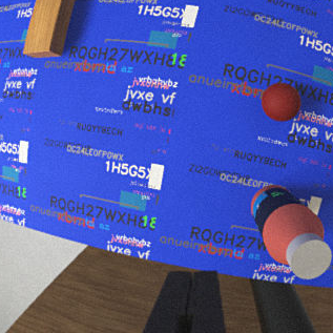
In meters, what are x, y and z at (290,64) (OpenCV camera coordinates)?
(0.128, -0.114, 0.258)

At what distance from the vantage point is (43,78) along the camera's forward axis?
308mm

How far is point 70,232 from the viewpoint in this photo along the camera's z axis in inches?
12.94

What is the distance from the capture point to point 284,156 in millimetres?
272

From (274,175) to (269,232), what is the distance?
0.335ft

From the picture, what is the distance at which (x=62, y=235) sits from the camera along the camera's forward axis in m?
0.332

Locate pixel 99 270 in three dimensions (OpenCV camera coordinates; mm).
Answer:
(-219, 313, 785)

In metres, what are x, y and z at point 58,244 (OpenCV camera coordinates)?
(-0.564, 0.373, 1.275)

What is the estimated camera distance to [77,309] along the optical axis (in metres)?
0.589

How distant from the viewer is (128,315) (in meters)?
0.599

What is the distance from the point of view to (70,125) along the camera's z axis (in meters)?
0.309

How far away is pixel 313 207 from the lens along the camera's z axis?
272 millimetres

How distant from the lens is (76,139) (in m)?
0.310
